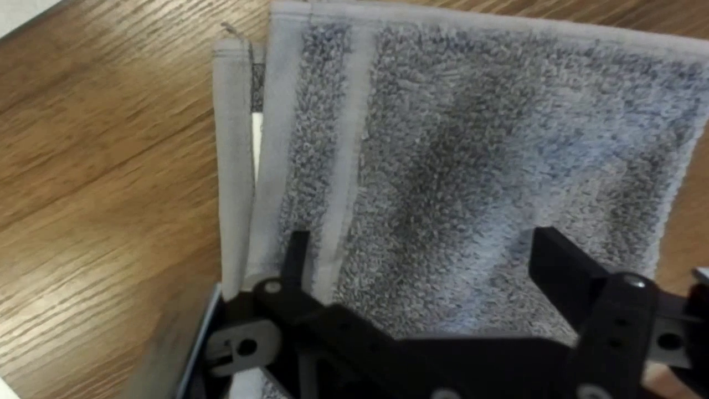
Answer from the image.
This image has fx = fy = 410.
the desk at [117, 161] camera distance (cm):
17
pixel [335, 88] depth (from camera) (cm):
15
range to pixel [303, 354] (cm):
9
